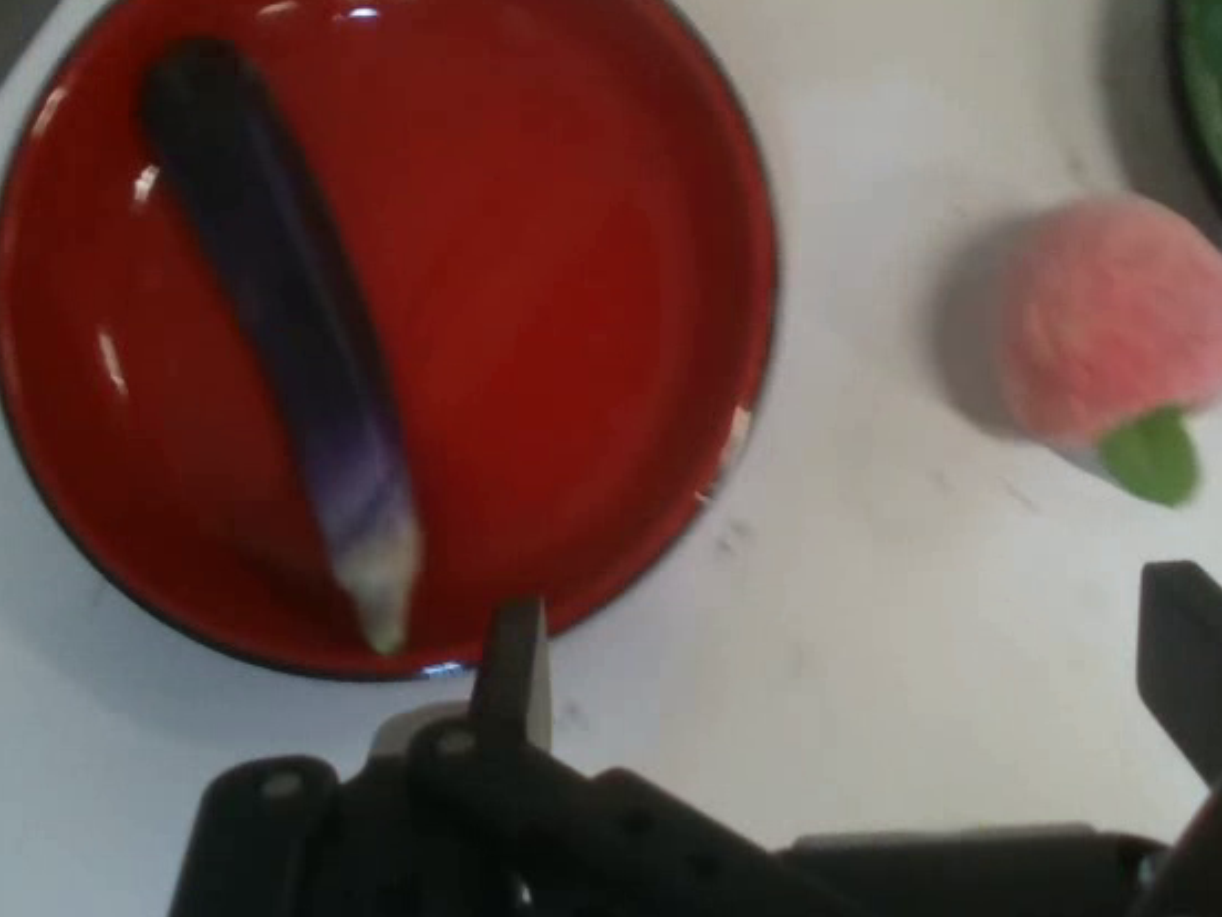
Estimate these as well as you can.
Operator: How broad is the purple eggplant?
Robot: 37mm
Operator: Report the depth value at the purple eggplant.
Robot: 403mm
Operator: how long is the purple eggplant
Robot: 183mm
